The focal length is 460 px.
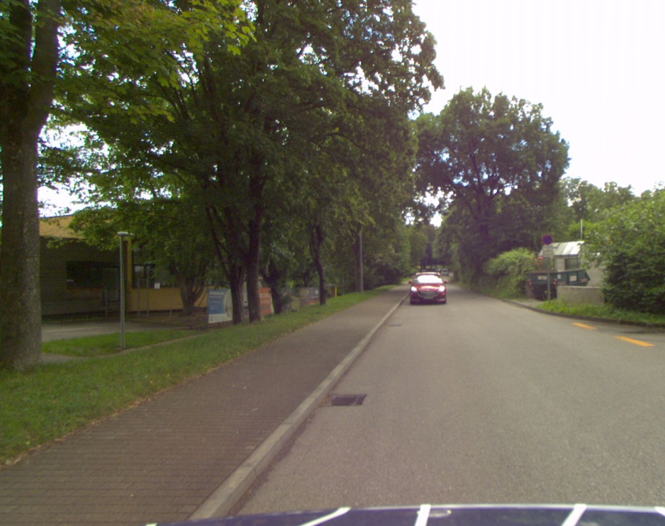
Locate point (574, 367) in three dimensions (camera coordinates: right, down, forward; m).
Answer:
(4.12, 1.76, 7.05)

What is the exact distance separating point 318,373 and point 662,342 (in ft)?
24.5

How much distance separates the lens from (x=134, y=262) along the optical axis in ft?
95.6

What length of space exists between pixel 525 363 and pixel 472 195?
4313cm

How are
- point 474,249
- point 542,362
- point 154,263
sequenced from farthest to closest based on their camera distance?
point 474,249, point 154,263, point 542,362

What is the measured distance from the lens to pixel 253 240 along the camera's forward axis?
1353 centimetres

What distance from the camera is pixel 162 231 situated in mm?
18178

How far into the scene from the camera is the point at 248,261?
13.5 metres

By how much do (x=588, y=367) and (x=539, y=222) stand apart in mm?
32784

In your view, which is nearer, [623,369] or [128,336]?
[623,369]

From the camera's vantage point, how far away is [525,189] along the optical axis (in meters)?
43.0

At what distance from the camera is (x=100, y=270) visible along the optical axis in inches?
1096

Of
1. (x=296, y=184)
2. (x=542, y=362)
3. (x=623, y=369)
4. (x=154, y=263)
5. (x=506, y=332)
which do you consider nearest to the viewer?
(x=623, y=369)

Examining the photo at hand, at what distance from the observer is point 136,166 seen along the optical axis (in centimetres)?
1327

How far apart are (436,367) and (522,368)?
1.50m

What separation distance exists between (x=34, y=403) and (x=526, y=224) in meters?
39.4

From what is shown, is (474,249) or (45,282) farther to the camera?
(474,249)

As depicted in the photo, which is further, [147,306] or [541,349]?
[147,306]

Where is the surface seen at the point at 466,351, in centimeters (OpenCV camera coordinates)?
(288, 186, 922)

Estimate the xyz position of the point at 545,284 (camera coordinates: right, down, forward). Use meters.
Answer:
(10.82, 1.08, 21.38)

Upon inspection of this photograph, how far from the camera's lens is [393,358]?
9018 millimetres

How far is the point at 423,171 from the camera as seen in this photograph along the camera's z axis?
41314 mm

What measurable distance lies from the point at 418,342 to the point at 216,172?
7.19 metres
